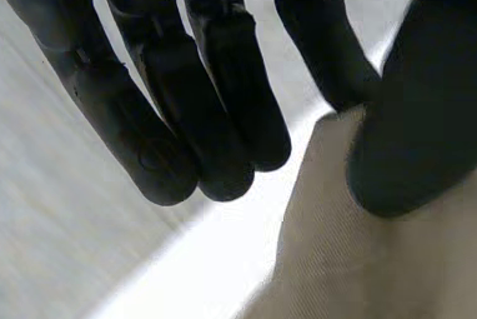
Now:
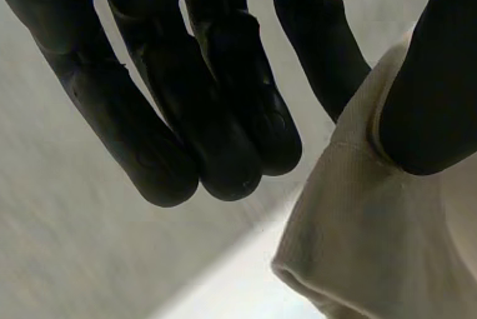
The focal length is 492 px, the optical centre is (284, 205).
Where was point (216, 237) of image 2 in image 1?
[127, 245]
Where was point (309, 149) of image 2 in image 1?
hidden
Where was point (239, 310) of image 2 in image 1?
out of view
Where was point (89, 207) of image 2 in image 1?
out of view
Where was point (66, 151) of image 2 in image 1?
out of view
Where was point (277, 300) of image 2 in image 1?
[191, 301]
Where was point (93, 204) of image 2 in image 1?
out of view
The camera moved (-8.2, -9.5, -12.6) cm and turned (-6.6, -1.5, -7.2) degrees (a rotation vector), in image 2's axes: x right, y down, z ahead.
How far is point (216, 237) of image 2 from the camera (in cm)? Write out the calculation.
Match in image 1: (127, 245)
Lens distortion: small
Corrected for the turn = (127, 245) rotated by (6.6, 1.5, 7.2) degrees = (141, 169)
Parallax in x = 141 - 216 = -75 px
Pixels from centre = 141 - 284 = -143 px
Depth = (focal length * move right - pixels from centre * move ahead) / parallax = (492 * (-8.2) - (-143) * (-12.6)) / (-75) = (-4034.4 - 1801.8) / (-75) = -5836.2 / (-75) = 77.8 cm
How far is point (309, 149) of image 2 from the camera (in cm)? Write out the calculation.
Match in image 1: hidden, so can't triangulate
Depth by eye ≈ 82.4 cm
